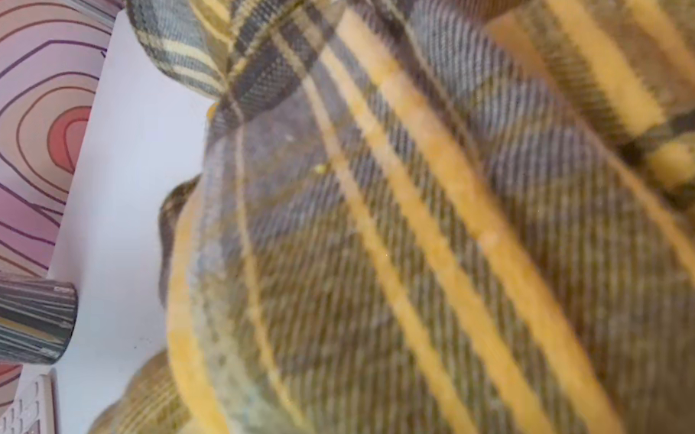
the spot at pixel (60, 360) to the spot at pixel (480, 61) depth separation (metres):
0.535
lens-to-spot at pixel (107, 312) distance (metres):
0.558
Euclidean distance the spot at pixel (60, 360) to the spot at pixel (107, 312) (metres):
0.103
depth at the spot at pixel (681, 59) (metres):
0.069
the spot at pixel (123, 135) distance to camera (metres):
0.649
